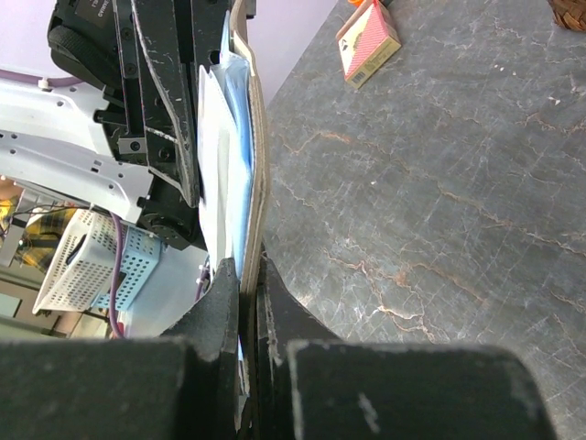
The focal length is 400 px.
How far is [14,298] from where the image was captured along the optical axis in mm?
3679

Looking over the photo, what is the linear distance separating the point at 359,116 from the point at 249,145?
34.7 centimetres

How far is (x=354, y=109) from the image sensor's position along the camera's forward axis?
45.6cm

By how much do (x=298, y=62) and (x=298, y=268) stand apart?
0.386 m

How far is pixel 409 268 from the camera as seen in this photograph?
305mm

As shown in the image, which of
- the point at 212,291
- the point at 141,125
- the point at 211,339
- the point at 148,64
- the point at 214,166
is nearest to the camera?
the point at 211,339

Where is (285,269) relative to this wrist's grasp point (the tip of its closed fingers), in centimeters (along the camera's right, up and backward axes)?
(0.7, -3.8, -29.4)

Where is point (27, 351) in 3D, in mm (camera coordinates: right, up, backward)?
(-23, -11, -32)

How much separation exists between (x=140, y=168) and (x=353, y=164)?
0.833 feet

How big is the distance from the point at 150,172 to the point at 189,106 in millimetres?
320

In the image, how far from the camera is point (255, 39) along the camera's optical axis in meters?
0.693

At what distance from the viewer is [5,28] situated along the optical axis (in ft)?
1.939

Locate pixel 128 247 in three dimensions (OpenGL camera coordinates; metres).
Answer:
(-0.354, -0.060, -0.821)

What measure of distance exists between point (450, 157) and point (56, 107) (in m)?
0.333

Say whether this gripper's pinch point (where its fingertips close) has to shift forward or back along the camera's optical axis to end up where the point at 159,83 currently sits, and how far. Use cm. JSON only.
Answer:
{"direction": "forward", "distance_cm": 3.9}

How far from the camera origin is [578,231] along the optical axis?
0.739 feet

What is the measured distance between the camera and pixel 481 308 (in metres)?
0.250

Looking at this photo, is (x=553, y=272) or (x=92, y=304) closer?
(x=553, y=272)

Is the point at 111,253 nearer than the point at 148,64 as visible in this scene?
No

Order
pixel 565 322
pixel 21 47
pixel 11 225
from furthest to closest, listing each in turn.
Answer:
pixel 11 225, pixel 21 47, pixel 565 322

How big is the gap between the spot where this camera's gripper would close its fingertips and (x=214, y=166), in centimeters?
4.2

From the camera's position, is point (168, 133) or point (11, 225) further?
point (11, 225)

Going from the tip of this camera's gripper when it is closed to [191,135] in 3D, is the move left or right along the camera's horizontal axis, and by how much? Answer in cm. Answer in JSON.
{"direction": "left", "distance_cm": 3.0}

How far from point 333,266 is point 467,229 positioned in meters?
0.131

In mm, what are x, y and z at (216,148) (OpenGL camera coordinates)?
(-29, 27, -147)

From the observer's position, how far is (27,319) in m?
3.802

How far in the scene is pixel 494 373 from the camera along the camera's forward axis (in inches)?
1.35
